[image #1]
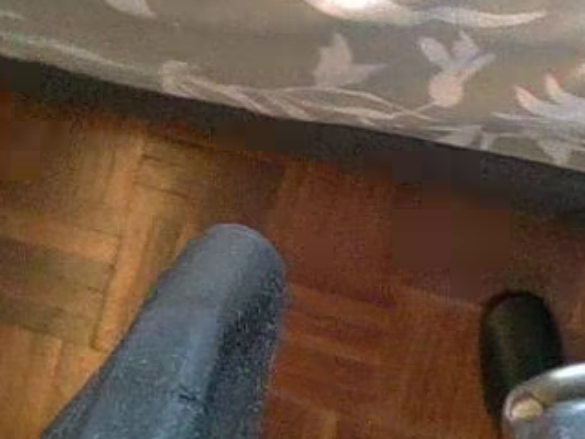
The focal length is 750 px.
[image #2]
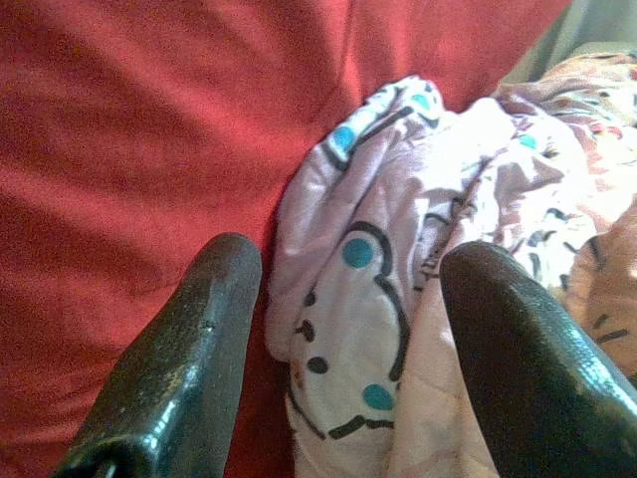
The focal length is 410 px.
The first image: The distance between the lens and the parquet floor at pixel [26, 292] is 723 mm.
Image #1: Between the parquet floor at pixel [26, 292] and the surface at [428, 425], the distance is 392 mm.
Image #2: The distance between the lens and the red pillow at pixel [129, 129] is 173 mm.
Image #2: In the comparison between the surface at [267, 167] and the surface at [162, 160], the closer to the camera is the surface at [162, 160].
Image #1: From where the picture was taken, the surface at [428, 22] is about 264 mm away.
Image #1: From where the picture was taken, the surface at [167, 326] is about 76 mm away.
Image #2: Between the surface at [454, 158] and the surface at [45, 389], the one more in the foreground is the surface at [45, 389].
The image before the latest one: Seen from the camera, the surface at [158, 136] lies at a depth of 708 mm.
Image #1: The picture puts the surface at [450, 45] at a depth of 272 mm.
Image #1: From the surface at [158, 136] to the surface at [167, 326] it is 647 mm.
